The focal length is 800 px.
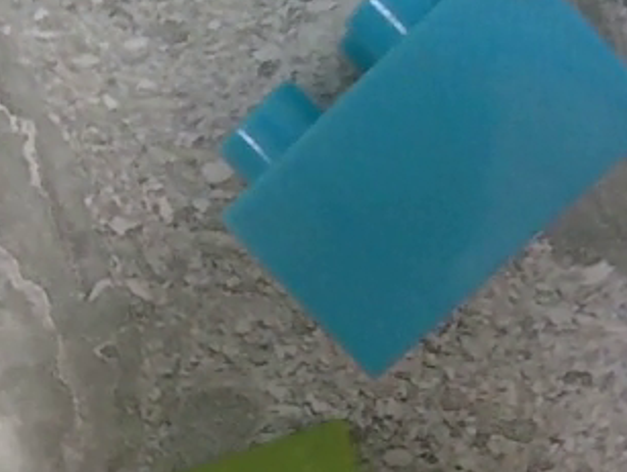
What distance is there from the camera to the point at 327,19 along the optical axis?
95 mm

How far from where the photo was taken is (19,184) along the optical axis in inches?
3.79

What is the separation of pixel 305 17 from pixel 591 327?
0.167 ft

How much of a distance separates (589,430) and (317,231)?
55 mm

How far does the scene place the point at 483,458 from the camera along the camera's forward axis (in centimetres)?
10.1

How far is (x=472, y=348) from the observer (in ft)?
0.327

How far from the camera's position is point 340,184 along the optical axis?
0.214 feet

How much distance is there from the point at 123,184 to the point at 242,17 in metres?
0.025

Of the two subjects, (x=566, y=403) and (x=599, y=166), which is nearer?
(x=599, y=166)

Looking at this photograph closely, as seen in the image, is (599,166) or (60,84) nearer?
(599,166)

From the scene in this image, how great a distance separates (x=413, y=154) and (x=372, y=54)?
0.038ft

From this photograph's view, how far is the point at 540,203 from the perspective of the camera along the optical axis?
0.066m

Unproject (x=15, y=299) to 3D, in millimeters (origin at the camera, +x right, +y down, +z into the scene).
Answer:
(-38, 8, 98)

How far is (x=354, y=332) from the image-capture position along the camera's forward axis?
6.6 cm

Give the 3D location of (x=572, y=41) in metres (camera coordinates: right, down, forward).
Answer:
(0.020, -0.015, 0.065)

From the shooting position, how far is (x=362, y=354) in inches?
2.61

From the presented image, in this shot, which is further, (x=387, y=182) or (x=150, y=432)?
(x=150, y=432)

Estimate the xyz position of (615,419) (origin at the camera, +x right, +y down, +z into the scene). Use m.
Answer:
(0.037, 0.023, 0.101)

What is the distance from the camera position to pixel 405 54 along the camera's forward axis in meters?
0.064
